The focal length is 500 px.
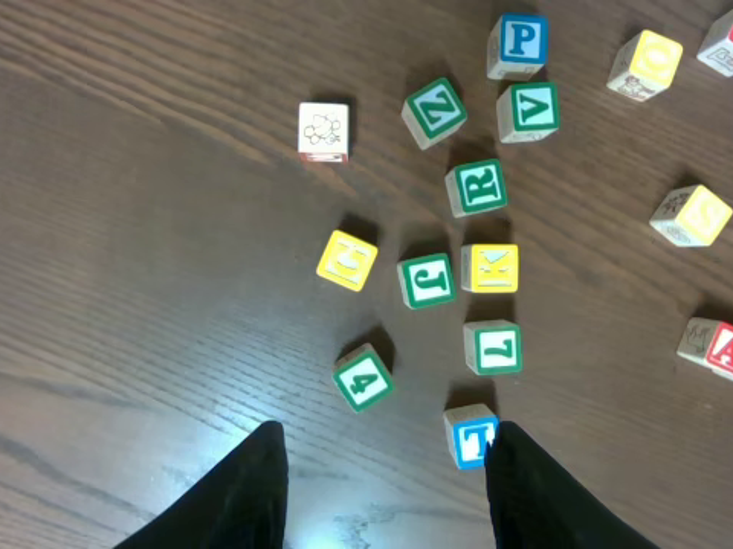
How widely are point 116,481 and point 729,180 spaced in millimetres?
475

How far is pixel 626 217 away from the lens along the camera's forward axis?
343 millimetres

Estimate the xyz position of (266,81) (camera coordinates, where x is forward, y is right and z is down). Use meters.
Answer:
(0.332, -0.066, -0.128)

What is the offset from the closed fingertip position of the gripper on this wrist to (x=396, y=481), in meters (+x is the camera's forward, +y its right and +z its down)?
(0.248, 0.018, 0.110)

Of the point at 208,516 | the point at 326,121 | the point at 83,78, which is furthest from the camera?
the point at 83,78

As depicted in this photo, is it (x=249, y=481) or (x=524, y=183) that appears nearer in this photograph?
(x=249, y=481)

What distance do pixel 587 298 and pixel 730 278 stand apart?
0.357ft

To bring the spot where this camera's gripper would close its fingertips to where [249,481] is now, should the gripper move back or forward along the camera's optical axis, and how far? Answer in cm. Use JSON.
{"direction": "back", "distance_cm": 2.3}

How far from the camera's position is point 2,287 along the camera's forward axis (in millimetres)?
330

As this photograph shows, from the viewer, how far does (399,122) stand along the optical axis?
336 mm

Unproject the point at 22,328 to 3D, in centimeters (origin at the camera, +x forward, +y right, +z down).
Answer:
(33.1, -22.6, 3.6)

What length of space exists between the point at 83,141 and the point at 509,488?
0.347m

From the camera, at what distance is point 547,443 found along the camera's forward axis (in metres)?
0.346

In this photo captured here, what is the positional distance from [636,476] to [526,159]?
241 mm

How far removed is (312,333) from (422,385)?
83mm

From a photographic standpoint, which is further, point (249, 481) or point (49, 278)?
point (49, 278)

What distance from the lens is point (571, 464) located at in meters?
0.347

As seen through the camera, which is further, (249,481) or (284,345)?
(284,345)

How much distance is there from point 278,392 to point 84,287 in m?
0.145

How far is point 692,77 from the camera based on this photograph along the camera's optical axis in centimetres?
34.2

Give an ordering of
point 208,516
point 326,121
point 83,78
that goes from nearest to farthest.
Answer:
point 208,516 < point 326,121 < point 83,78

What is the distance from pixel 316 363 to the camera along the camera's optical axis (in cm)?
33.8

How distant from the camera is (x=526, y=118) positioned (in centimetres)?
30.7

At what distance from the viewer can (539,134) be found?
1.030ft

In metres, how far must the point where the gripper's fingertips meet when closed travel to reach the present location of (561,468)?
0.035

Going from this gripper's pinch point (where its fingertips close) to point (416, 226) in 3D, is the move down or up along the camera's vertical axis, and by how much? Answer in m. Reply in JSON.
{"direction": "up", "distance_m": 0.067}

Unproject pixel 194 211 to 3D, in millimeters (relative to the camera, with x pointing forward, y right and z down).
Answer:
(332, -114, -42)
